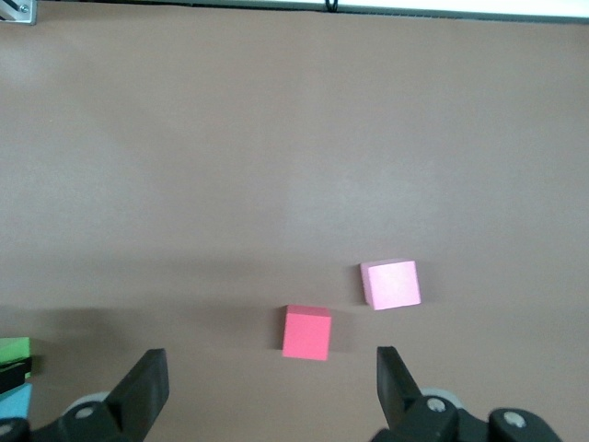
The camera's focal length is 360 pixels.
fingertips to the pink block at <391, 284>, forward component along the gripper's pointing direction only?
It's 0.310 m.
What lateral offset do the fingertips have to make up to be aligned with the red block at <306, 332>?
My estimate is 0.026 m right.
How far must the jaws travel forward to reach the level of the red block at <306, 332>?
Approximately 0.302 m.
The pink block at <391, 284> sits on which side of the fingers, left or right?
The answer is right.
